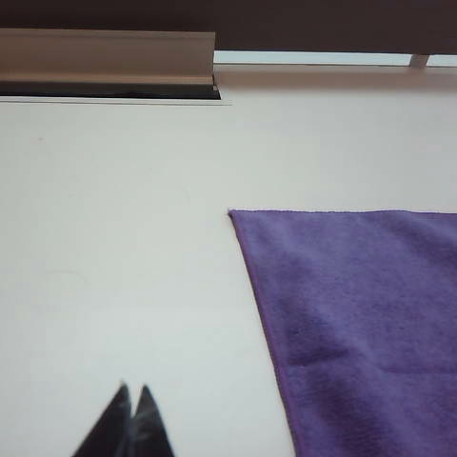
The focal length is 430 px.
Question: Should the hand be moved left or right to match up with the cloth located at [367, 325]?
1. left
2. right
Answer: 2

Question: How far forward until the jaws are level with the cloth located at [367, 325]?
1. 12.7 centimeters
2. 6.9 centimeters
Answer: 1

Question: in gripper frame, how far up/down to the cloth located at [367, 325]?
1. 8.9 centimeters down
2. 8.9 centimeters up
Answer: 1

